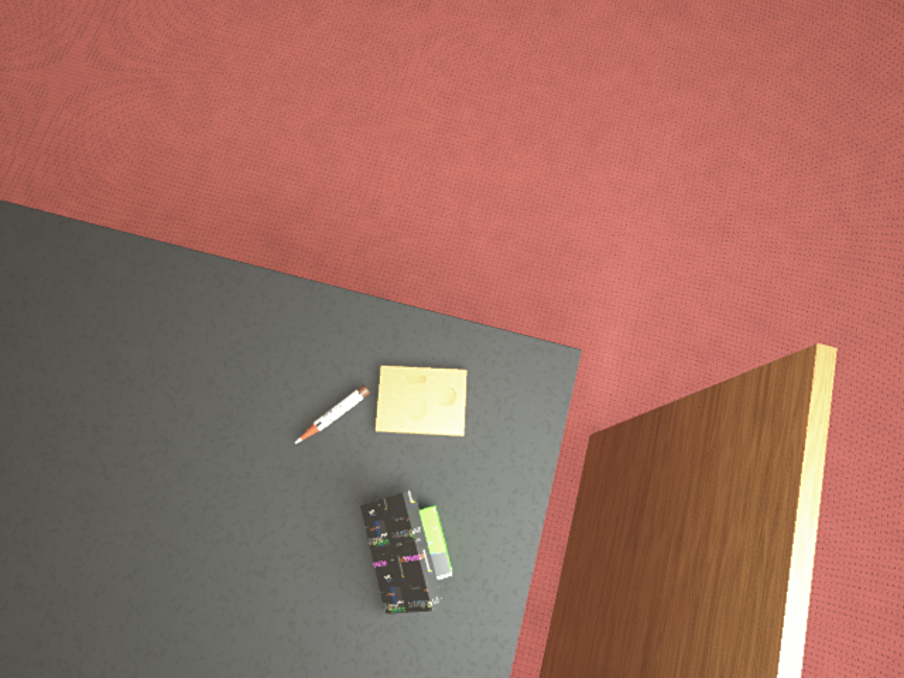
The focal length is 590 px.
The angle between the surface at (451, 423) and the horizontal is 0 degrees.
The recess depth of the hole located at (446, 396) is 9 millimeters.
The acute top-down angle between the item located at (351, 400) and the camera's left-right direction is 38 degrees.
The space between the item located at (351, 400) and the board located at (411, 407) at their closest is 12 millimeters.
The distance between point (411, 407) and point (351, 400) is 82 millimeters.
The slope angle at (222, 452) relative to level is 0 degrees.
